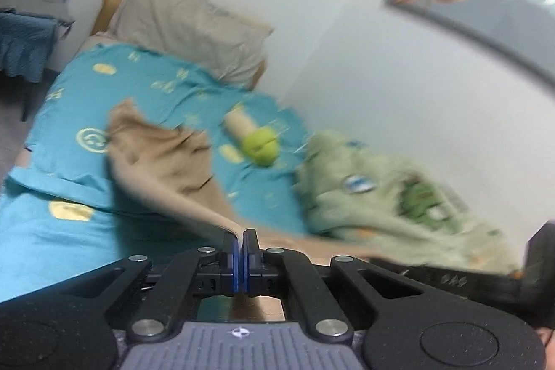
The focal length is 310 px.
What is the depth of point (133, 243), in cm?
43.2
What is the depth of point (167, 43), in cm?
119.5
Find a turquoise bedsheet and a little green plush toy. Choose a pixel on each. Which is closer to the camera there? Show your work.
Turquoise bedsheet: pixel (61, 222), depth ~ 38.6 cm
Little green plush toy: pixel (259, 144), depth ~ 87.8 cm
Compare the depths: 38.6 < 87.8
Closer: turquoise bedsheet
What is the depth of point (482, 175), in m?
0.79
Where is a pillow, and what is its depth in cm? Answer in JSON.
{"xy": [164, 17], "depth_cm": 115.4}
